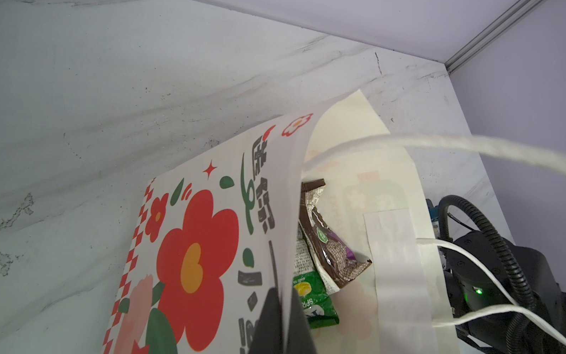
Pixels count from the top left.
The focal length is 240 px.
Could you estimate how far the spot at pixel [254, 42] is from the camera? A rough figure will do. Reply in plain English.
Close to 20 in.
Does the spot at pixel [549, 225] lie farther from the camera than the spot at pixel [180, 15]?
yes
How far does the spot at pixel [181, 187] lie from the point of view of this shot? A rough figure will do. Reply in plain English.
About 8 in from the camera.
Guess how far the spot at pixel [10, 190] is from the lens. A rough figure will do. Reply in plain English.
12 in from the camera.
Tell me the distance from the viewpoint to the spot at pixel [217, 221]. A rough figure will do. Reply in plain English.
I'd estimate 6 in.
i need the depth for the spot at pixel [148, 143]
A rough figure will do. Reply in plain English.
It's 15 in away.
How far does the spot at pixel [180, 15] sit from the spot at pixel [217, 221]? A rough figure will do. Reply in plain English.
approx 19 in
